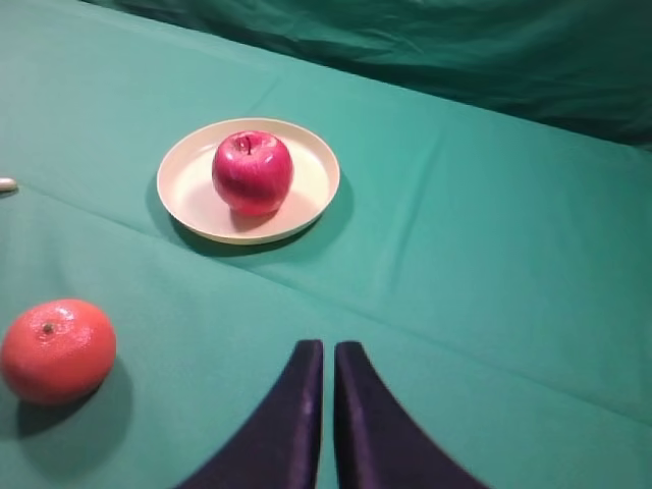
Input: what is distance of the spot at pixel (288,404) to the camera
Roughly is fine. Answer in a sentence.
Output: From where the picture was taken, the spot at pixel (288,404) is about 9 cm away.
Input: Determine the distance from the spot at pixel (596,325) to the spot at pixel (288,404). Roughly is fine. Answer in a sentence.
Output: The actual distance between the spot at pixel (596,325) and the spot at pixel (288,404) is close to 43 cm.
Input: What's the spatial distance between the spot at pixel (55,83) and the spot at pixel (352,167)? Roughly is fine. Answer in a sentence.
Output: Measured point to point, the spot at pixel (55,83) and the spot at pixel (352,167) are 40 cm apart.
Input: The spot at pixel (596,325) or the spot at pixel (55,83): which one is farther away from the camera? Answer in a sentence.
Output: Checking the spot at pixel (596,325) against the spot at pixel (55,83), the farther from the camera turns out to be the spot at pixel (55,83).
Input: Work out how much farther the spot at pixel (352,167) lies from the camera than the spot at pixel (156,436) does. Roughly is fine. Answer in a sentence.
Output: The camera's distance to the spot at pixel (352,167) is greater than its distance to the spot at pixel (156,436) by 20 cm.
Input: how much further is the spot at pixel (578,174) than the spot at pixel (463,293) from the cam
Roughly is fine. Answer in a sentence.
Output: With the spot at pixel (463,293) set to zero depth, the spot at pixel (578,174) sits at 12 cm.
